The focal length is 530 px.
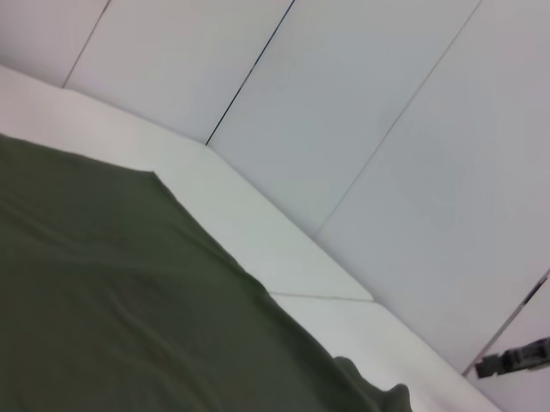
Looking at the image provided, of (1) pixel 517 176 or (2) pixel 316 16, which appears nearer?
(1) pixel 517 176

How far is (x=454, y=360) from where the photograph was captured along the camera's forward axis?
91.6 centimetres

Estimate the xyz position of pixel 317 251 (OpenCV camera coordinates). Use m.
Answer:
(0.084, 0.089, 1.043)

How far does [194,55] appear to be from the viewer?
44.09 inches

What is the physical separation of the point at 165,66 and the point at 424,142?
0.54 m

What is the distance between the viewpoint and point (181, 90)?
3.759 feet

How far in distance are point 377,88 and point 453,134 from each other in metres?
0.18

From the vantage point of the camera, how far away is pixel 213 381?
0.45 metres

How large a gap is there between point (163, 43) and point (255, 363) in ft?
2.45

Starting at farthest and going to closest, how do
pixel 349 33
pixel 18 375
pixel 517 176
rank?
pixel 349 33
pixel 517 176
pixel 18 375

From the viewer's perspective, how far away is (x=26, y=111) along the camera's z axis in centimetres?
75.0

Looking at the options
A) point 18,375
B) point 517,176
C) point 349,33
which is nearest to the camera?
point 18,375

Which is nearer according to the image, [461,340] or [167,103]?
[461,340]

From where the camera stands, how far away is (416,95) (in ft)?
3.32

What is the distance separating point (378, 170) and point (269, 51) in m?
0.40

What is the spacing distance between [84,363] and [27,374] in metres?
0.04

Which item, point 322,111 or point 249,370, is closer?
point 249,370

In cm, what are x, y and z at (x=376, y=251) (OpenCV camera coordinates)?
(19.4, 8.7, 102.5)

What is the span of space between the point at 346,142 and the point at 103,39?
0.50 metres

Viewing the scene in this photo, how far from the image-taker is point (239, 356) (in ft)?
1.66

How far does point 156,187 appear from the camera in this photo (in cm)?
77.9

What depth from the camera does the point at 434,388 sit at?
772 millimetres

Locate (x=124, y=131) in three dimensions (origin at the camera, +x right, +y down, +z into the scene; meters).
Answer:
(-0.270, -0.133, 0.953)
